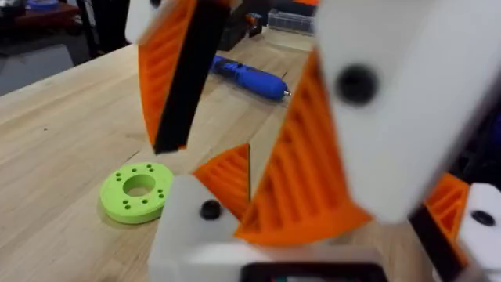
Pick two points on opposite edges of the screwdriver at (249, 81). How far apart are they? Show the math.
Actual size ≈ 4.5 cm
Edges: (247, 89), (254, 68)
Size in the image = √((254 - 247)² + (89 - 68)²) = 22 px
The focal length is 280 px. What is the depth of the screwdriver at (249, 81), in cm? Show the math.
Depth = focal length × actual size / size in the image = 280 × 4.5 / 22 = 57.3 cm
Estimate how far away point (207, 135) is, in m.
0.472
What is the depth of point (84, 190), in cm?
36.4
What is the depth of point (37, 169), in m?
0.386
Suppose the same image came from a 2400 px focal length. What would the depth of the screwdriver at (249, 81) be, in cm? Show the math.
Depth = focal length × actual size / size in the image = 2400 × 4.5 / 22 = 490.9 cm
